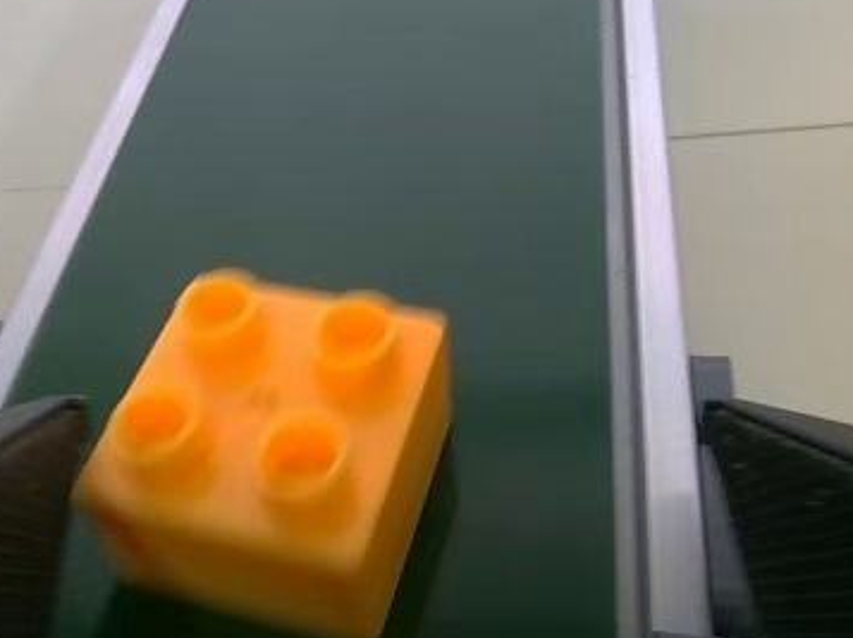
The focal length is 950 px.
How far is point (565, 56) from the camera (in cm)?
15.5
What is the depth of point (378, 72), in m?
0.160
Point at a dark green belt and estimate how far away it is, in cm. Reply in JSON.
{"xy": [373, 113], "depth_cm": 15.2}
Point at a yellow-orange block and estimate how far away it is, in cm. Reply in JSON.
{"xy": [252, 483], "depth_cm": 9.1}
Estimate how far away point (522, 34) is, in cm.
16.1
